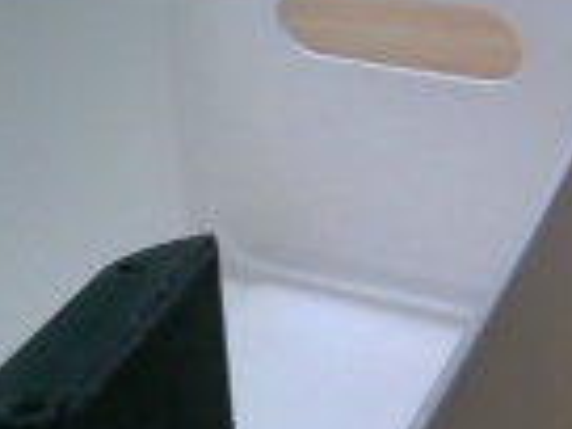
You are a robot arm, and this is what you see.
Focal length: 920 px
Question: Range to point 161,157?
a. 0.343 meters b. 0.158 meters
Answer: a

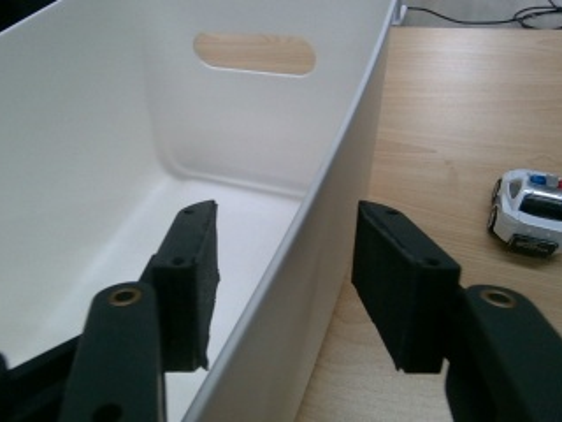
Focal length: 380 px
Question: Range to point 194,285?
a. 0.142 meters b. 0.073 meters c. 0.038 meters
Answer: b

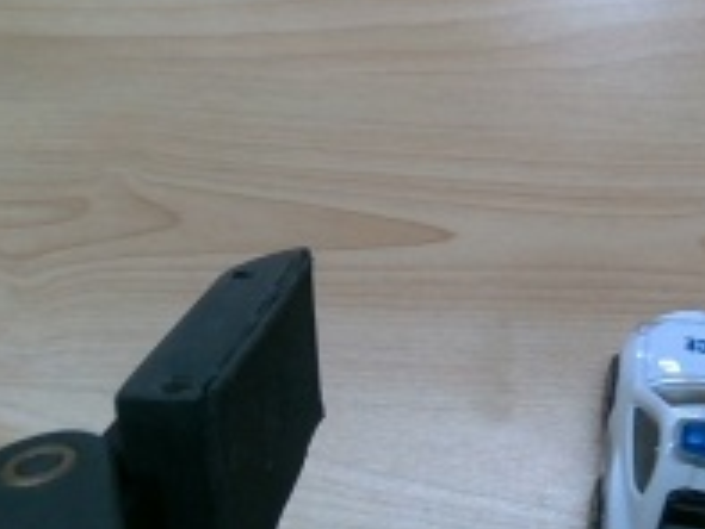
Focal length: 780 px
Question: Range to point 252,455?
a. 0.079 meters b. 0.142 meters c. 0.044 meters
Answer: a

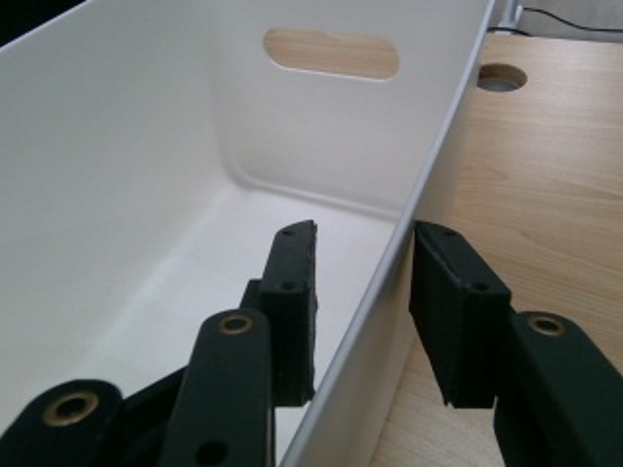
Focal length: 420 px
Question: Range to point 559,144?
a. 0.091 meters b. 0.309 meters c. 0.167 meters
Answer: b

